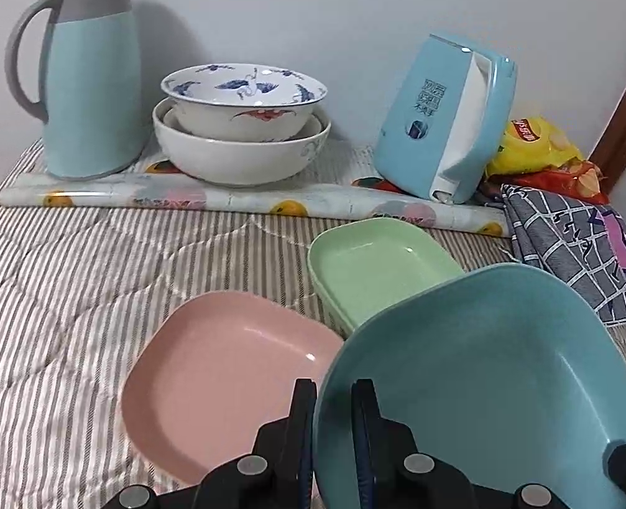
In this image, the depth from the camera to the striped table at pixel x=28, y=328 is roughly 24 cm.
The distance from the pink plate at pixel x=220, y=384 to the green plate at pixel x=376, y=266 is 19 cm.
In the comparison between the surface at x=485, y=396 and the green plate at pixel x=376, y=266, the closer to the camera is the surface at x=485, y=396.
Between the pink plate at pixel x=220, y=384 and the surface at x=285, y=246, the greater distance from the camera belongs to the surface at x=285, y=246.
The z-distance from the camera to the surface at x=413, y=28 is 44 cm.
